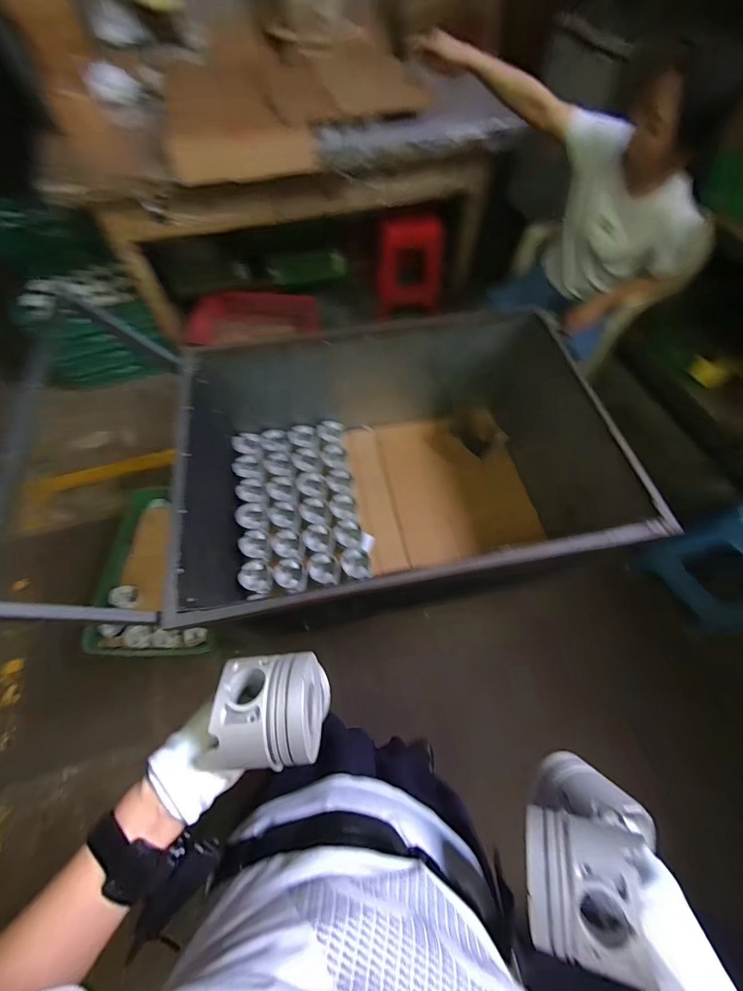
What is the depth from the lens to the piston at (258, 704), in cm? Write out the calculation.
Edges: (210, 712), (329, 711)
Real size across the view ≈ 11.4 cm
Size in the image = √((329 - 210)² + (712 - 711)²) = 119 px
Focal length ≈ 370 px
Depth = focal length · real size / size in the image = 370 · 11.4 / 119 = 35.4 cm
